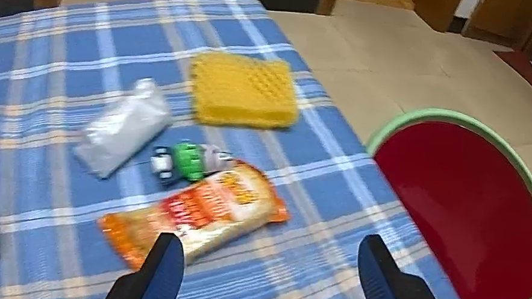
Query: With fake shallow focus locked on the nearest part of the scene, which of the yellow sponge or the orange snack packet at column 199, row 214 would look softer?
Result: The yellow sponge.
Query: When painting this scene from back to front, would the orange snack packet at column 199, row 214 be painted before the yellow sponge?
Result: No.
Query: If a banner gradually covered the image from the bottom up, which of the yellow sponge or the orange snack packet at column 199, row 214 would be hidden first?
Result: The orange snack packet.
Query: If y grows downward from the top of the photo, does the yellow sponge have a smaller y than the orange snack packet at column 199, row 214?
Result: Yes.
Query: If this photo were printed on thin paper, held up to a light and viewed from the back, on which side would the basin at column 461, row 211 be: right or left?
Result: Left.
